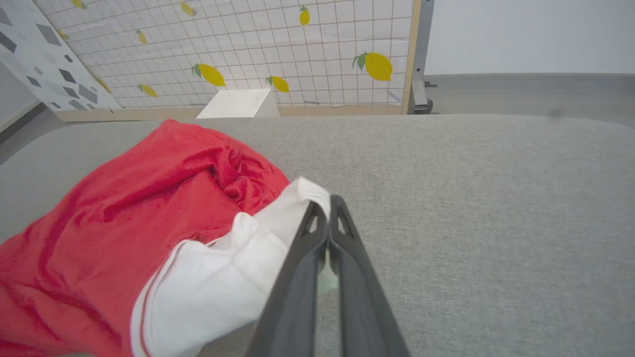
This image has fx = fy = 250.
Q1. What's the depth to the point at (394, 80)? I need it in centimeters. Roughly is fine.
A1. 76 cm

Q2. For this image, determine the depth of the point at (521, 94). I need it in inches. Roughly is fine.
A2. 34 in

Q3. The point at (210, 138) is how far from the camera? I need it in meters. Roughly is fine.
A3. 0.27 m

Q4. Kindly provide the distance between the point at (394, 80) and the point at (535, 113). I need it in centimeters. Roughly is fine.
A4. 48 cm

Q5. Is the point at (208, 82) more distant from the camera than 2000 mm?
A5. No

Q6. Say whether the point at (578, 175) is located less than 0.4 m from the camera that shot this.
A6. Yes

